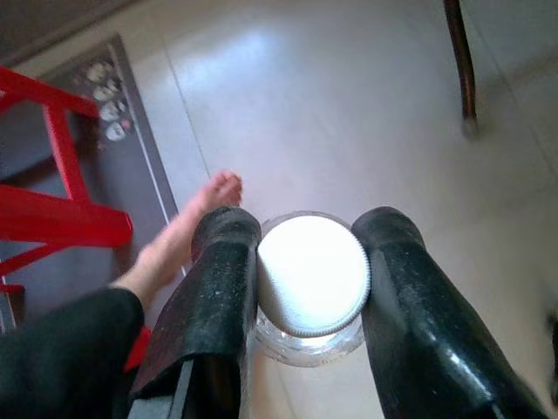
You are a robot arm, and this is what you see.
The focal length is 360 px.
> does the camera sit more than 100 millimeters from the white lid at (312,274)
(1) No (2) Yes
(1)
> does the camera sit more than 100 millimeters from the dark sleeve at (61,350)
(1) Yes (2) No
(1)
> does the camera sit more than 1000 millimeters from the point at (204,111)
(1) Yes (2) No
(2)
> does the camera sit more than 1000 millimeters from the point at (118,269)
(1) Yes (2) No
(2)
